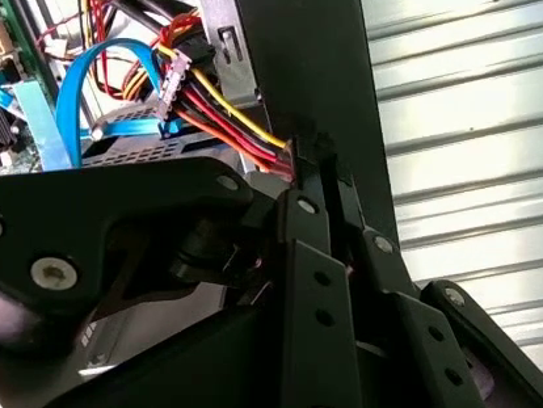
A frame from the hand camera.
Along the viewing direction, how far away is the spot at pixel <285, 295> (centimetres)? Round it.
9
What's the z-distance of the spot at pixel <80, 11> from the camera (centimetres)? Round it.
26
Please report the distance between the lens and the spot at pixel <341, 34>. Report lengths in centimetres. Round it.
16
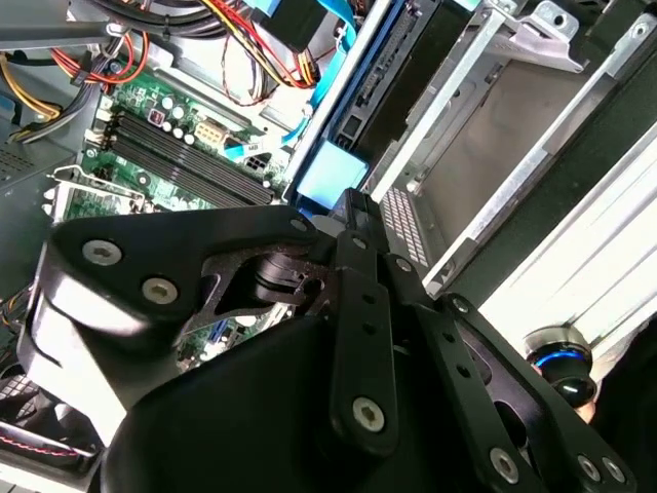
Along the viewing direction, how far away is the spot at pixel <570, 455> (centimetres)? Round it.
8
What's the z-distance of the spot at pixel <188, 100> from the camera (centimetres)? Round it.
30
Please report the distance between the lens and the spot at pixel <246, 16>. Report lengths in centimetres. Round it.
23
